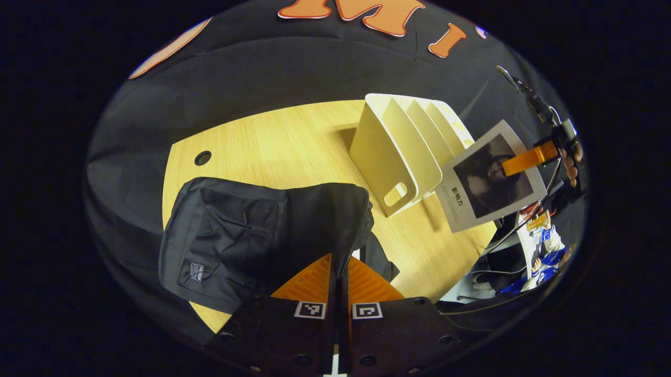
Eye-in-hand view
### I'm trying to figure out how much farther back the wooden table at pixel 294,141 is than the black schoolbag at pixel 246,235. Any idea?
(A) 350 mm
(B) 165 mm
B

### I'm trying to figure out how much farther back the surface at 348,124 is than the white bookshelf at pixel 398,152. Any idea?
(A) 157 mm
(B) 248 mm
B

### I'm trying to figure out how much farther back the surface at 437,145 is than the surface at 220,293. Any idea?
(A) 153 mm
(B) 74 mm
A

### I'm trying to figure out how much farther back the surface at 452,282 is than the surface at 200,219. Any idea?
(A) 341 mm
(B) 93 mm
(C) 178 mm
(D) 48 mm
D

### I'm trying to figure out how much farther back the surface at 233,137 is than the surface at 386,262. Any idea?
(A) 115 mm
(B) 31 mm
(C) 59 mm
A

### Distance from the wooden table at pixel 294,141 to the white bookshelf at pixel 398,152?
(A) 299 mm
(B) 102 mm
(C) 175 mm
A

